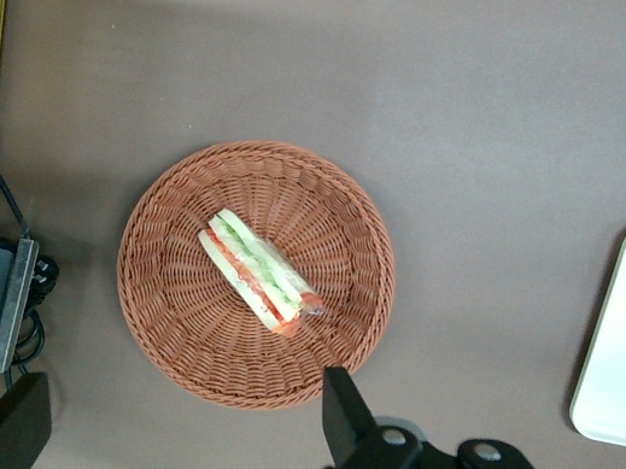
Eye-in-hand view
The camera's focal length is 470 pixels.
(1) Width across the basket at (180, 335), please. Measure in inches. No need to be exact.
Solution: The basket at (180, 335): about 11 inches.
(2) How wide is the sandwich at (262, 271) from the gripper's point of view, in inches? No need to be exact.
Solution: Approximately 2 inches.
(3) Could you estimate how far the sandwich at (262, 271) is from the camera, in inches? No need to be exact.
Solution: The sandwich at (262, 271) sits about 17 inches away.
